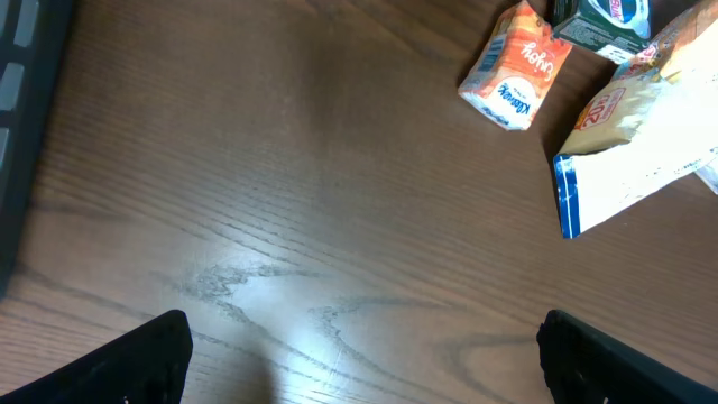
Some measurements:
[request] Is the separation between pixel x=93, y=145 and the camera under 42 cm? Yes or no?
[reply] yes
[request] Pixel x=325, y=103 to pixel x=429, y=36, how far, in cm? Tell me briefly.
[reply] The actual distance between pixel x=325, y=103 and pixel x=429, y=36 is close to 9.2 cm.
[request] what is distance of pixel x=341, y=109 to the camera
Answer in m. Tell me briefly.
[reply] Relative to the camera, pixel x=341, y=109 sits at a depth of 0.267 m.
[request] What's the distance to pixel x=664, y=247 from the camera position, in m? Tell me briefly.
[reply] Pixel x=664, y=247 lies at roughly 0.326 m from the camera.
